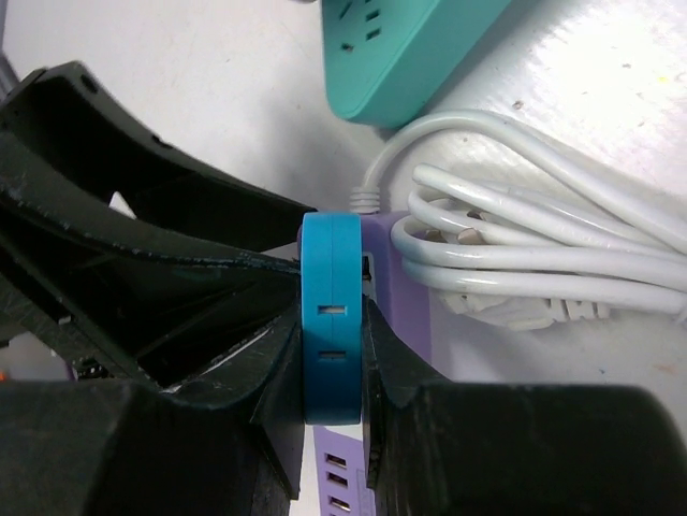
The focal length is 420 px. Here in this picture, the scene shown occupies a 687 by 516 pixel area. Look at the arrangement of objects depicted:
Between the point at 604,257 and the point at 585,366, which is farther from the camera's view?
the point at 585,366

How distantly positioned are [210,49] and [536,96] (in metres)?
0.178

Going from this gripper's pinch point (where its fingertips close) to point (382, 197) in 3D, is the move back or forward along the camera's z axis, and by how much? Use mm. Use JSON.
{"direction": "forward", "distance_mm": 32}

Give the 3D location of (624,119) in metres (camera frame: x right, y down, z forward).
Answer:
(0.082, -0.041, 0.126)

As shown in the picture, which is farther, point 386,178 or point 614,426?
point 386,178

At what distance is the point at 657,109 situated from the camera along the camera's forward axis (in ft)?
0.397

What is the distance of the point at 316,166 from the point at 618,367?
0.146 m

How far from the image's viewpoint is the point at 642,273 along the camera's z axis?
11.6cm

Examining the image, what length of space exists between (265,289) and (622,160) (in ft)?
0.417

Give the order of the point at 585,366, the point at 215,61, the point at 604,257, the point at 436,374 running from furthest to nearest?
the point at 215,61 > the point at 585,366 > the point at 604,257 > the point at 436,374

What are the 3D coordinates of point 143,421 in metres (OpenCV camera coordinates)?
(-0.020, 0.016, 0.040)

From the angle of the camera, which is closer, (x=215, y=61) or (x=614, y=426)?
(x=614, y=426)

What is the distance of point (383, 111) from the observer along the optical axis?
157 millimetres

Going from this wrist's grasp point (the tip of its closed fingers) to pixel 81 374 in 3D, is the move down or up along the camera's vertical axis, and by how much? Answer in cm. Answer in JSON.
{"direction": "down", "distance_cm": 2.2}

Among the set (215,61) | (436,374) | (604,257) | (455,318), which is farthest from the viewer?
(215,61)

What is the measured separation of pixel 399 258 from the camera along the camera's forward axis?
0.164 metres

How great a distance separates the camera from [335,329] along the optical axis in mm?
113

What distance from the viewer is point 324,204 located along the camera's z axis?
7.91 inches

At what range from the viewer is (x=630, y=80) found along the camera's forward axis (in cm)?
12.3

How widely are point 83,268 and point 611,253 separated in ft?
0.522

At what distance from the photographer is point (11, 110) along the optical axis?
5.52 inches

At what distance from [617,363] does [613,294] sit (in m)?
0.032

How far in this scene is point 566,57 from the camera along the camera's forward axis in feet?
0.434

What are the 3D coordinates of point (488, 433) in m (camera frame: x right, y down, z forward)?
(0.010, 0.013, 0.031)

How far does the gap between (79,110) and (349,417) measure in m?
0.138

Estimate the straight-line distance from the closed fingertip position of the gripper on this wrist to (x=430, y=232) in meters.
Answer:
0.046

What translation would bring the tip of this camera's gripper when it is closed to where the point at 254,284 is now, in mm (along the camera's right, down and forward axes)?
(-31, -8, 7)
